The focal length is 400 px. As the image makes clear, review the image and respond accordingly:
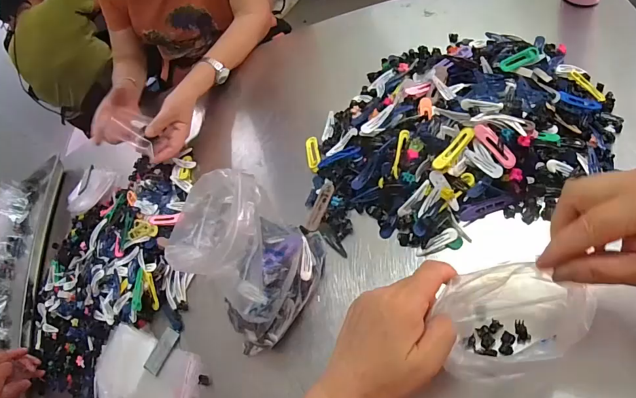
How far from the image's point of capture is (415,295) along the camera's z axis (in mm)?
269

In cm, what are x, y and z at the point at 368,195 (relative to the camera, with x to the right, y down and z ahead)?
(5.5, -0.3, 43.6)

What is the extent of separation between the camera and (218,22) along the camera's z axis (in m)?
0.721

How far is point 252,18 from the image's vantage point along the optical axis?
669 mm

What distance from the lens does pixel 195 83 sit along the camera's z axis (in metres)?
0.599

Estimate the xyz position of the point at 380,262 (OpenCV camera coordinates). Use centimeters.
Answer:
(6.4, 6.5, 40.7)

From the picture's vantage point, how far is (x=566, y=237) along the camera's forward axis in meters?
0.197

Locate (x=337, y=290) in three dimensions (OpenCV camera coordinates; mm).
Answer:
(19, 95, 413)

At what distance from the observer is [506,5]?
52.4 cm

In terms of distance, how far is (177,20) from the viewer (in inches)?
28.63

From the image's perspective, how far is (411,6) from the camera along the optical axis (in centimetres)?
59.5

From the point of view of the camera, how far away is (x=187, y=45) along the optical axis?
80.7 cm
